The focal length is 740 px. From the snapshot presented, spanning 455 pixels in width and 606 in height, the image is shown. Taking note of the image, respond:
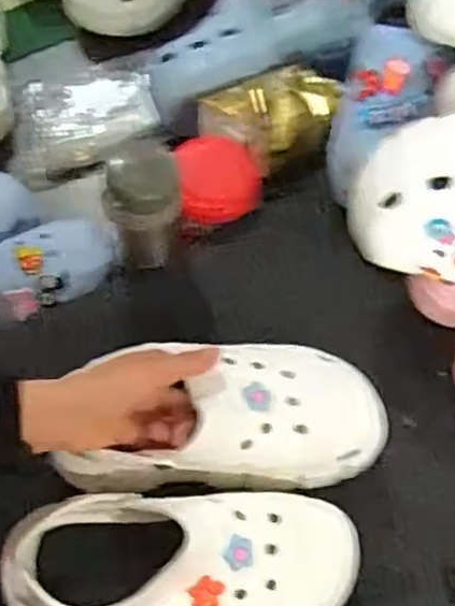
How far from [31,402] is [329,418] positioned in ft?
0.721

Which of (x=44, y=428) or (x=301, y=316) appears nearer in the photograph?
(x=44, y=428)

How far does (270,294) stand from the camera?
0.713 m

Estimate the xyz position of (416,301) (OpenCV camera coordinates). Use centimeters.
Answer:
(16.2, -0.1, 63.9)

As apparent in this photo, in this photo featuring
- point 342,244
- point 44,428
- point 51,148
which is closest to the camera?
point 44,428

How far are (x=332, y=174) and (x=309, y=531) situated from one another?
306mm

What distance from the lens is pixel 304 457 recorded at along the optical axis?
549 millimetres

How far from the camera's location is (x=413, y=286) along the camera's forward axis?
2.056ft

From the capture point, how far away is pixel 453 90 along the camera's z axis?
630 millimetres

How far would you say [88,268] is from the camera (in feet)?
2.343

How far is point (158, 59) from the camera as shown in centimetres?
82.3

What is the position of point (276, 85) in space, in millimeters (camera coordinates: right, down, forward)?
(49, -215, 746)

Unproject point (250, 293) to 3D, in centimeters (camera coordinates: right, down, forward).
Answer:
(2.2, -0.8, 71.4)

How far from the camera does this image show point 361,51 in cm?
66.8

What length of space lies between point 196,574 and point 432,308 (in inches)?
11.79

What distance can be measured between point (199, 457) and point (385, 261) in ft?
0.710

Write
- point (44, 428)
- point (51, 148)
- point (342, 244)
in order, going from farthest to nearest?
1. point (51, 148)
2. point (342, 244)
3. point (44, 428)

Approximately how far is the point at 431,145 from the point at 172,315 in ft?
0.971

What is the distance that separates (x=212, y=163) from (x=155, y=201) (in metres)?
0.126

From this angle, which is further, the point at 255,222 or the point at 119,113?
the point at 119,113

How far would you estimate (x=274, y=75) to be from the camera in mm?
773

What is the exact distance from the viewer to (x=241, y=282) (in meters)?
0.713

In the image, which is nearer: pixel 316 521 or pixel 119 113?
pixel 316 521
